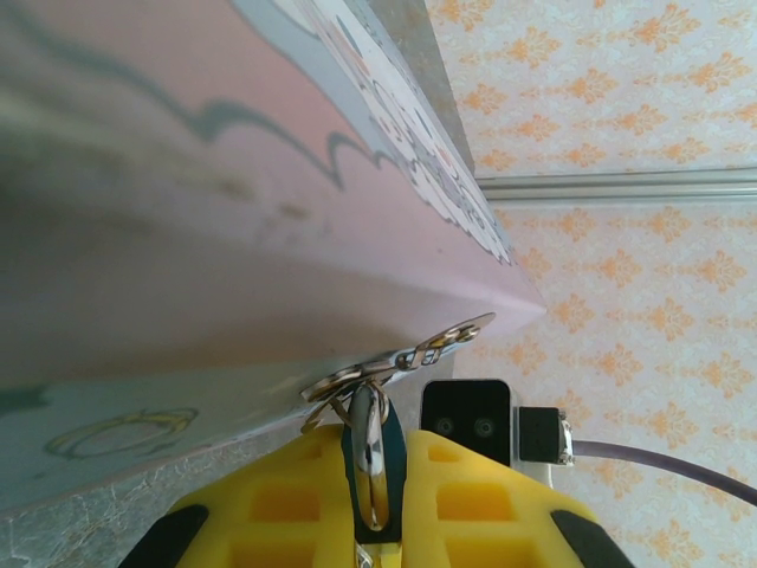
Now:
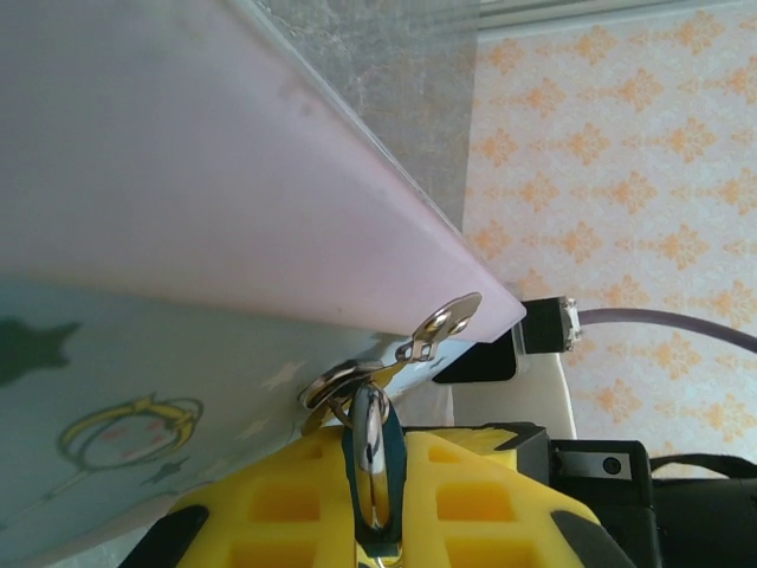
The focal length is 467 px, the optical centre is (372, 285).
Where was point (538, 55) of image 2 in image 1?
[526, 227]
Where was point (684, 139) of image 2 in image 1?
[664, 317]
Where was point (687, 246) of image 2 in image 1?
[676, 425]
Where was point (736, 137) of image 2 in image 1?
[712, 322]
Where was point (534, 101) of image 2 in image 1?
[522, 267]
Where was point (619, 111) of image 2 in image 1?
[602, 286]
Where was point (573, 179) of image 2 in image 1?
[560, 345]
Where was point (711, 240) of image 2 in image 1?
[699, 421]
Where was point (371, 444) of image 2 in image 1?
moved
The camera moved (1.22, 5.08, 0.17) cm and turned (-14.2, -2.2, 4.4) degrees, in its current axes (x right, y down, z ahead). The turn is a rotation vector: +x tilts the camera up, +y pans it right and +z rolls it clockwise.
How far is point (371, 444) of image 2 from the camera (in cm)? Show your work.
Same point in image 1: it moved, so can't triangulate
Depth ≈ 7.1 cm
